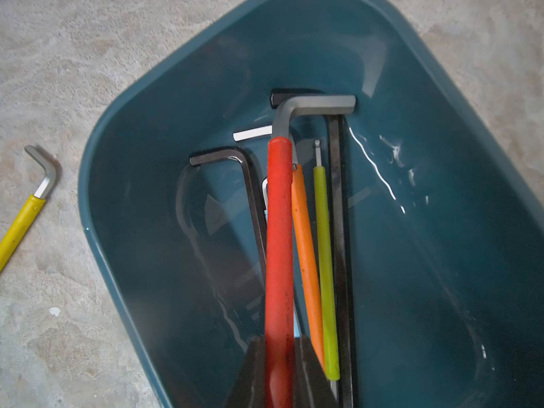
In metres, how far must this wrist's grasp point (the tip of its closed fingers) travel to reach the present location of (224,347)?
0.069

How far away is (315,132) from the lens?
0.163 metres

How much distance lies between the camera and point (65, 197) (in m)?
0.195

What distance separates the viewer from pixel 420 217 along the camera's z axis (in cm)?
14.0

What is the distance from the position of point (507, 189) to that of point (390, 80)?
0.067 metres

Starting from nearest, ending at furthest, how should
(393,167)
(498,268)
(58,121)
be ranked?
(498,268) → (393,167) → (58,121)

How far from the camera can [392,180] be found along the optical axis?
0.146 meters

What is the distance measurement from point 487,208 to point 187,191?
175 mm

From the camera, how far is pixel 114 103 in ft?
0.374

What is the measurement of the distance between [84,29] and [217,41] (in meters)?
0.182

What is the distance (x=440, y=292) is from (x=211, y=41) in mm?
184

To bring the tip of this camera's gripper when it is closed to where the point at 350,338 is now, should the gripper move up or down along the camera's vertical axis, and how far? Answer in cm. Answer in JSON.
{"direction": "down", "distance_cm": 2.5}

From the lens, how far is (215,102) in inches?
5.76

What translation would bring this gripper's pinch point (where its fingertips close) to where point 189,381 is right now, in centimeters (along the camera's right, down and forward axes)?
(-4.4, 2.7, 1.8)

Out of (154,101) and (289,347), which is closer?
(289,347)

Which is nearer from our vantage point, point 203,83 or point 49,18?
point 203,83

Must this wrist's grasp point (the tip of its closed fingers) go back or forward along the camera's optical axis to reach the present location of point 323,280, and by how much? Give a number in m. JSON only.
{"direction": "forward", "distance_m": 0.052}

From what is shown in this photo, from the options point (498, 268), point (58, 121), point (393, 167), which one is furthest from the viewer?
point (58, 121)

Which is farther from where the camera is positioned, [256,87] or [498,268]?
[256,87]

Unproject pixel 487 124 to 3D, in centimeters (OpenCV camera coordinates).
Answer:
(14.5, -5.0, 15.1)

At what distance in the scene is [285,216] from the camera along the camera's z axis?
93mm

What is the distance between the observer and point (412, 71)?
100mm

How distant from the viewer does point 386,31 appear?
3.94 inches

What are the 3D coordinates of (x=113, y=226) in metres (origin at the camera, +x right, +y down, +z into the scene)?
(-0.080, 0.011, 0.119)

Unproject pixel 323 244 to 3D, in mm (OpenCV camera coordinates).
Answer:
(34, 25, 148)

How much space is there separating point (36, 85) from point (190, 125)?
0.174 metres

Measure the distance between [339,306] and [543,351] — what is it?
0.311 ft
